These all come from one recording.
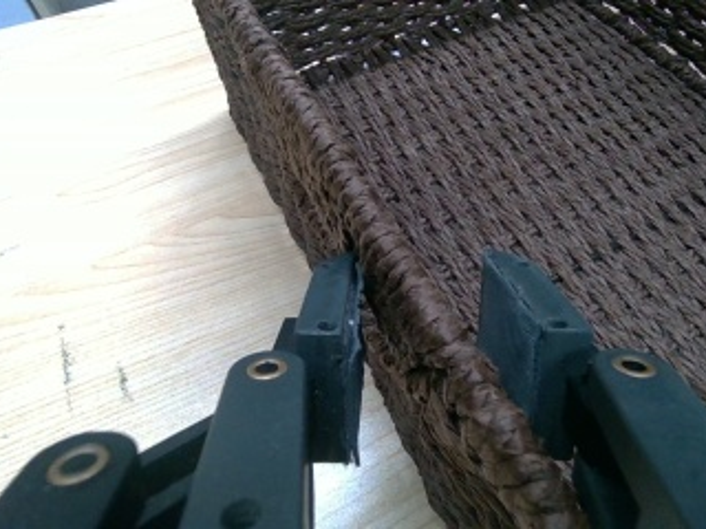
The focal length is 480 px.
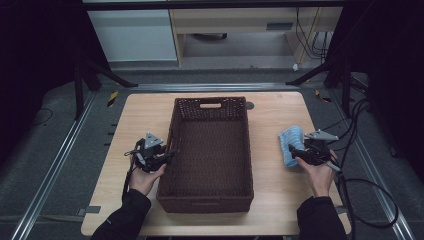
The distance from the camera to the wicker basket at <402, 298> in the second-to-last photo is 8.9 cm.
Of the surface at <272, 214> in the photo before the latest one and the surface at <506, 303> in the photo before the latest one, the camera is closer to the surface at <506, 303> in the photo before the latest one.
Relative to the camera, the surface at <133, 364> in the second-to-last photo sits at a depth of 20.3 cm.
